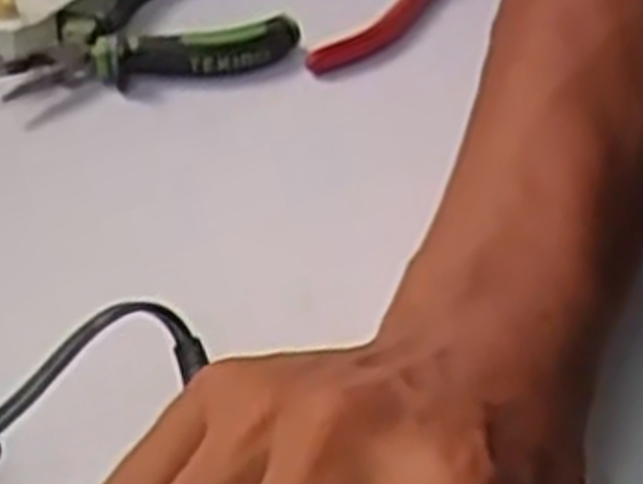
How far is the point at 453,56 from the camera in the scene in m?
0.52

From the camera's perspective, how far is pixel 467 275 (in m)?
0.35

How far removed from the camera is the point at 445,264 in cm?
35.6

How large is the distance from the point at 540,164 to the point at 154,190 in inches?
6.75

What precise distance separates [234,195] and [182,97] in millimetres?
45

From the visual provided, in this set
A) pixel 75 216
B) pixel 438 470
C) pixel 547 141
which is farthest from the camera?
pixel 75 216

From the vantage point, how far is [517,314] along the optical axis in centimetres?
33.2

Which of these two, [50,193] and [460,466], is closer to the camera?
[460,466]

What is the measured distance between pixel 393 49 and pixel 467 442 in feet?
0.89

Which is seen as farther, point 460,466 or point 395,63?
point 395,63

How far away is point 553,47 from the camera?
410mm

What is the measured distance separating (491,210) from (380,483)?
13.1 centimetres

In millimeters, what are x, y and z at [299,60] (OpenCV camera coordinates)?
(-8, -69, 493)

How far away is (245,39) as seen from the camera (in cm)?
48.5

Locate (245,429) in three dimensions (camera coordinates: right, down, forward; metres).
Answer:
(-0.017, 0.041, 0.276)

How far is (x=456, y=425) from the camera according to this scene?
0.27 meters

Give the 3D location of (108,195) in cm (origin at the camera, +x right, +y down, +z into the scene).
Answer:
(-8.0, -1.7, 48.1)

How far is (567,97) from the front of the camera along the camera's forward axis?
0.39 metres

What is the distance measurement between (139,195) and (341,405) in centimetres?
23.9

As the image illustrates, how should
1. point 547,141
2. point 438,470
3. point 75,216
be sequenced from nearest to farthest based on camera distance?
point 438,470
point 547,141
point 75,216

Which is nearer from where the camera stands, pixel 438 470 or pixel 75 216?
pixel 438 470

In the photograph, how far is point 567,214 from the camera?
0.36 meters

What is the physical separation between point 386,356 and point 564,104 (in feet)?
0.39
